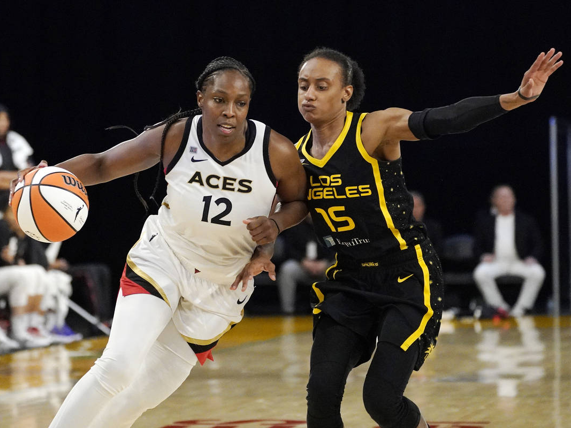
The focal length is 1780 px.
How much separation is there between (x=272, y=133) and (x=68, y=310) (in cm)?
1489

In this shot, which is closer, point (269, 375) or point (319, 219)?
point (319, 219)

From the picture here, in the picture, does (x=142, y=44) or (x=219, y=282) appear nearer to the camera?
(x=219, y=282)

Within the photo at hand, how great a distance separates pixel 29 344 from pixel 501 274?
704 centimetres

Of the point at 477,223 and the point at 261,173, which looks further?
the point at 477,223

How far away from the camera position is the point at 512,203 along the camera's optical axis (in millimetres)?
21274

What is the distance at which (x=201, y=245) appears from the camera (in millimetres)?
7183

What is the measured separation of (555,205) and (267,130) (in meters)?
14.0

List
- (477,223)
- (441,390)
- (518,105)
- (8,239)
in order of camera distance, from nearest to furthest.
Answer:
(518,105) → (441,390) → (8,239) → (477,223)

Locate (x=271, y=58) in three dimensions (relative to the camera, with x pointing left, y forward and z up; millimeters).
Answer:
(189, 24140, 2118)

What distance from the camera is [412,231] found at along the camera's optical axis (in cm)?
732

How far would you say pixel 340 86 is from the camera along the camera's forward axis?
7360mm

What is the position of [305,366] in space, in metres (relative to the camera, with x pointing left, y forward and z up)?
(-0.16, 13.97, -1.20)

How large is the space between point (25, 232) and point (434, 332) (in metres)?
1.71

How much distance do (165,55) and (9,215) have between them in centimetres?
742

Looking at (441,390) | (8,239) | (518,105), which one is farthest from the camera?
(8,239)

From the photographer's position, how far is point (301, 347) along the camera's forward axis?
1638 cm

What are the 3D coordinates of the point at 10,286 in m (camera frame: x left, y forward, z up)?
(2.58, 16.66, -0.68)

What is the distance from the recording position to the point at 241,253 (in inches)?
288

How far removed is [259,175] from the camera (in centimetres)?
715

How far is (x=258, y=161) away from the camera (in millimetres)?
7160

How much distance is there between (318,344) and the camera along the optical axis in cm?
713

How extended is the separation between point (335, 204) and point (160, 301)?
81 cm
